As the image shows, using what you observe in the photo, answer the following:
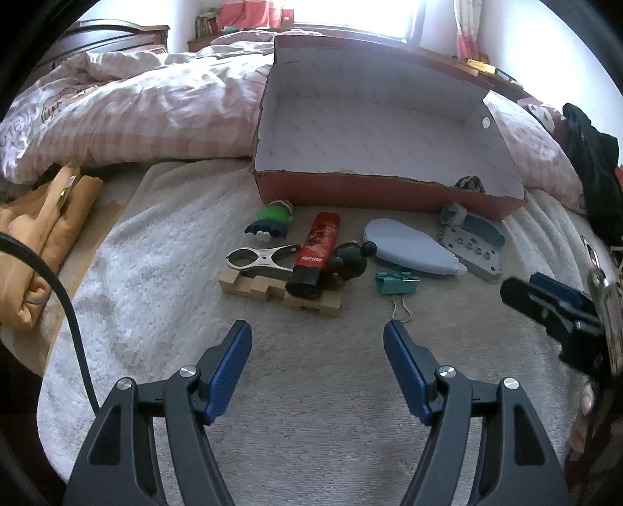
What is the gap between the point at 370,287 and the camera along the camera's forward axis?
15.5 centimetres

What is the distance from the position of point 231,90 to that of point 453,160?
290 millimetres

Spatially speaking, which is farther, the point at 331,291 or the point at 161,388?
the point at 331,291

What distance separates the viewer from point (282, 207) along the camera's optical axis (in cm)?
17.8

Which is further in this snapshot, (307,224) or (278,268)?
(307,224)

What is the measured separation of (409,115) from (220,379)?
333 millimetres

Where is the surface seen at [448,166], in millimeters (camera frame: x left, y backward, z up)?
(-154, -233, 111)

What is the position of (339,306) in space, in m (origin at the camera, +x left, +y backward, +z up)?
(-0.013, -0.135, -0.026)

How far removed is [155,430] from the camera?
0.280 feet

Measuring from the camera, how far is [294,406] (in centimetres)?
10.7

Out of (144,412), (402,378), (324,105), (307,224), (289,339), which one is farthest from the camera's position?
(324,105)

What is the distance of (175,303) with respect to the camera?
139 millimetres

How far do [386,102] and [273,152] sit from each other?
17.0 centimetres

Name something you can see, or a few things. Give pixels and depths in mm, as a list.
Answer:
- green toy [272, 220]: 167 mm
- light blue oval case [409, 253]: 159 mm
- red box [373, 195]: 183 mm
- white blanket [155, 241]: 171 mm
- metal clip [261, 259]: 151 mm
- teal binder clip [395, 282]: 147 mm

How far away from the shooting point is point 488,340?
13.1cm

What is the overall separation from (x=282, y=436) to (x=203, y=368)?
58 millimetres

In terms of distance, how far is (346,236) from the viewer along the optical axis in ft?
0.601

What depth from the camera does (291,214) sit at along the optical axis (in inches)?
7.48
